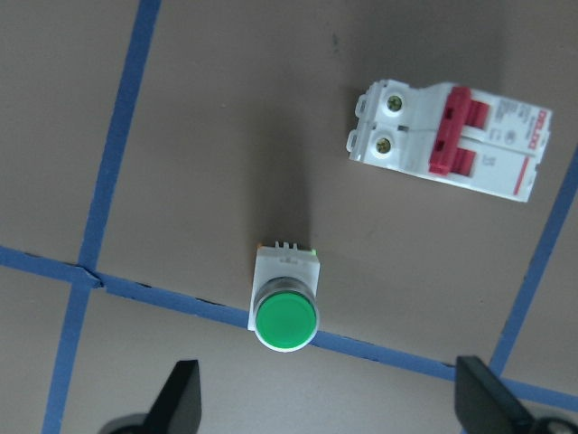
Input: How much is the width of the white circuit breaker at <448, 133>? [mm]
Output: My estimate is 34 mm.
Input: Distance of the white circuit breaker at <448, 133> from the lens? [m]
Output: 0.146 m.
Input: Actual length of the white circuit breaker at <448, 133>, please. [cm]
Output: Around 8.6 cm, longest side.
